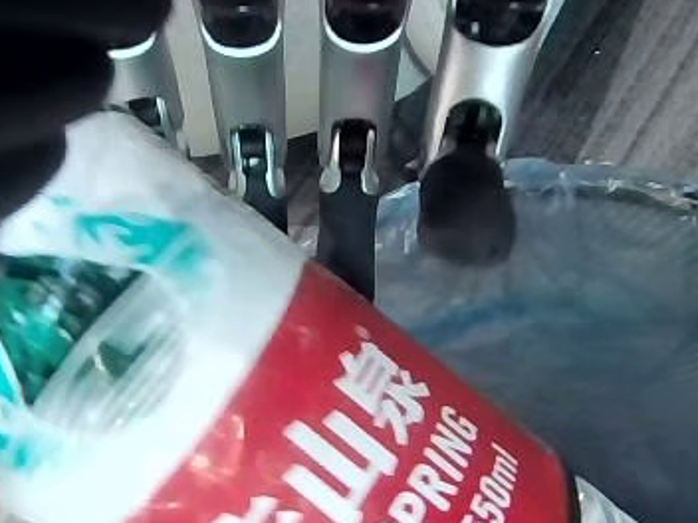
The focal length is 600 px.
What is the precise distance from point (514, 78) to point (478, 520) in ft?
0.25

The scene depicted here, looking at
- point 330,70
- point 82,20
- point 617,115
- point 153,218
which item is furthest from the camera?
point 617,115

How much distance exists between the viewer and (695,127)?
1.828 ft

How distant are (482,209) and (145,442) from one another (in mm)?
67

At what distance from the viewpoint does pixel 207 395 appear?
61mm

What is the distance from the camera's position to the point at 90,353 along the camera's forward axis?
6.1cm

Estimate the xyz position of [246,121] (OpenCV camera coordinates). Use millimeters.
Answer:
(-26, -35, 153)

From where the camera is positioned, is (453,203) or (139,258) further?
(453,203)

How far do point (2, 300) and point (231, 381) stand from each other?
0.086 feet

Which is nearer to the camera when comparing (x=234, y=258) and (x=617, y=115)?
(x=234, y=258)

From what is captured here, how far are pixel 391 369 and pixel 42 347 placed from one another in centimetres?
4.0

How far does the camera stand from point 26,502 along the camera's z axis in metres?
0.06

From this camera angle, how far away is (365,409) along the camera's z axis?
0.07 m

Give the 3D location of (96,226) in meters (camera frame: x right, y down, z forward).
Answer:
(-0.029, -0.004, 0.066)

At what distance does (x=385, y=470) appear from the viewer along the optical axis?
0.226 ft

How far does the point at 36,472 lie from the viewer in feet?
0.20

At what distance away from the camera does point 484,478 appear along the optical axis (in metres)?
0.10
